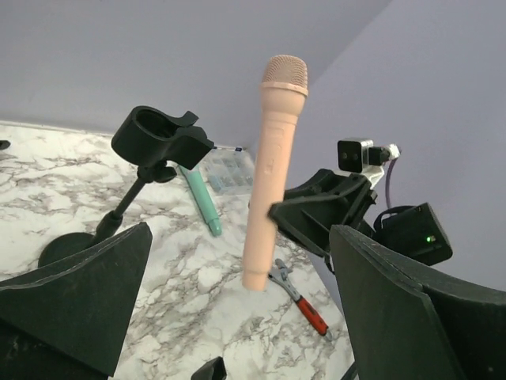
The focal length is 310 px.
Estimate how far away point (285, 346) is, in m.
0.672
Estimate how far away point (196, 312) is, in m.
0.578
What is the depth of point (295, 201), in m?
0.313
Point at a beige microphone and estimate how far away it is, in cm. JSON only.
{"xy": [283, 87], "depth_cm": 28.4}
